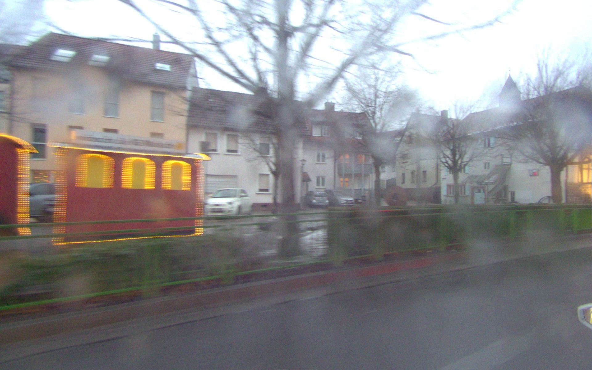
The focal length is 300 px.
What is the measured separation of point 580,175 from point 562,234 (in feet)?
70.7

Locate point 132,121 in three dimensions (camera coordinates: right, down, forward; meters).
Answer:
(-11.62, -4.42, 21.29)

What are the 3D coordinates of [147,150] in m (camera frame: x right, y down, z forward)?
(-3.78, -0.89, 7.61)

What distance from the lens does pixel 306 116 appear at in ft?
20.2

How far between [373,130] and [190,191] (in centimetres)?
1499

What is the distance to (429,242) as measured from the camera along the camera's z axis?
22.3 ft

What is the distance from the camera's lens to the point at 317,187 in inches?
1349

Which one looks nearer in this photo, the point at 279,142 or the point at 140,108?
the point at 279,142

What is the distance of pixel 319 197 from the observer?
28684 mm

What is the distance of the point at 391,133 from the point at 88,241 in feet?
47.1

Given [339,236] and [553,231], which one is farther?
[553,231]

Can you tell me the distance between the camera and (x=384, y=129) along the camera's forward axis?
19.9m

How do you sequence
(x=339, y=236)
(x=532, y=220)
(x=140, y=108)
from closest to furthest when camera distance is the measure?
(x=339, y=236) → (x=532, y=220) → (x=140, y=108)

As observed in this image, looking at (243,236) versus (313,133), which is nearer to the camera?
(243,236)

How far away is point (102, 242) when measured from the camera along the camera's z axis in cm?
674

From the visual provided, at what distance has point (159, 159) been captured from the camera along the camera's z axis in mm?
7251

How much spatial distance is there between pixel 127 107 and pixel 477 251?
22335 mm

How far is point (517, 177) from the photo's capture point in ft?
90.3

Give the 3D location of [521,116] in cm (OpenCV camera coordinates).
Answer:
(1004, -305, 1365)

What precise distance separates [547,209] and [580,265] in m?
4.41

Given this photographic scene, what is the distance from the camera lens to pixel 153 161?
7.15 metres

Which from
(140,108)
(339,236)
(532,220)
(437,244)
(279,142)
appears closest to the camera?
(339,236)

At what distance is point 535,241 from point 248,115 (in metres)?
8.58
